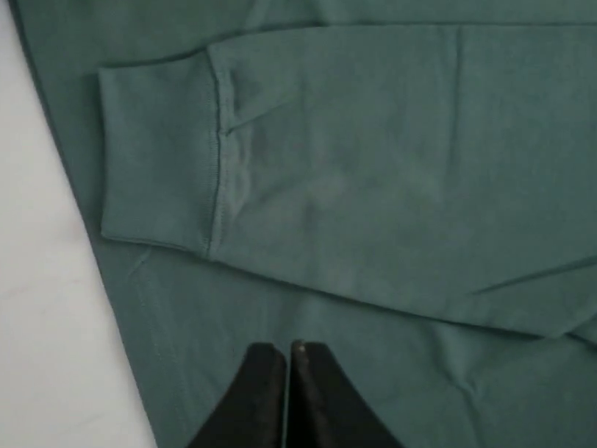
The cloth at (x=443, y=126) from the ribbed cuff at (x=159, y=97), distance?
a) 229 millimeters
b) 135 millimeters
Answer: b) 135 millimeters
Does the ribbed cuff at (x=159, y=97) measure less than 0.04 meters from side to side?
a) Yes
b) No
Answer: b) No
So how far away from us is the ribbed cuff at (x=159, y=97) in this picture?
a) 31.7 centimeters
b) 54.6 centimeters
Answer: a) 31.7 centimeters
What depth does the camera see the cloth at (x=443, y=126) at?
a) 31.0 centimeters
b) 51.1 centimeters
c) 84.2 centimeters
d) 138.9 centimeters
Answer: a) 31.0 centimeters
